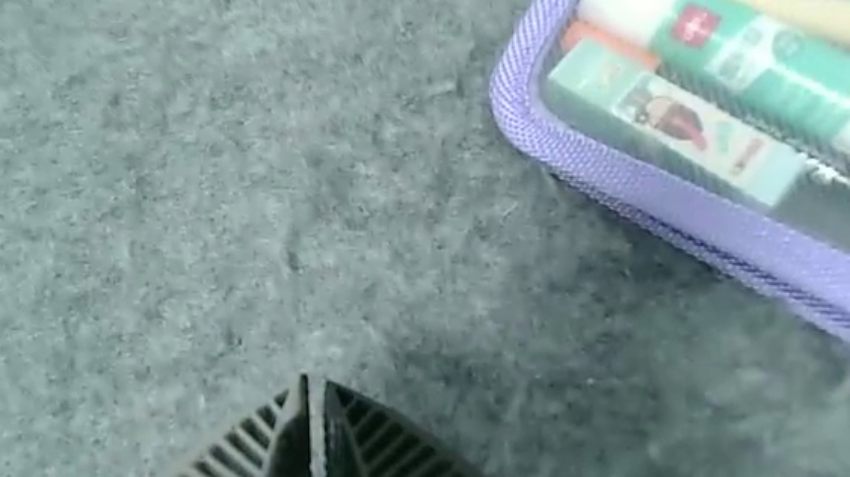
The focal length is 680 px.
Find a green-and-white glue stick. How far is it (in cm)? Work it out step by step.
Position in the image: (781, 73)
Endpoints: (710, 85), (748, 7)
Apparent size = √((748 − 710)² + (85 − 7)²) = 87 px
True size ≈ 2.0 cm
Distance = focal length × true size / apparent size = 680 × 2.0 / 87 = 15.6 cm
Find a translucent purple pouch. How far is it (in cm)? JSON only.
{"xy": [671, 73], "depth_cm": 16.6}
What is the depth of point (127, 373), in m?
0.179
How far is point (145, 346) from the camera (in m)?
0.181
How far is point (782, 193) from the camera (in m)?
0.166
